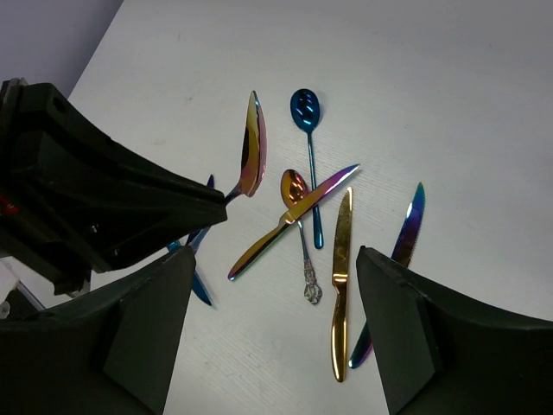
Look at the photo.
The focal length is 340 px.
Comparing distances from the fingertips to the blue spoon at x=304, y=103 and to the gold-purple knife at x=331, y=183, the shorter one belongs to the gold-purple knife.
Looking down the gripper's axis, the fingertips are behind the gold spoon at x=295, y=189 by 8 inches.
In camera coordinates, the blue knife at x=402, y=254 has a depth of 15 inches.
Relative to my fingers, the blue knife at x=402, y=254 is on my right.
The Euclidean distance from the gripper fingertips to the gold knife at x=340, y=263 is 10 inches.
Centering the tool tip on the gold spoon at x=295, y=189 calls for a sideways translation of 1 inch right.
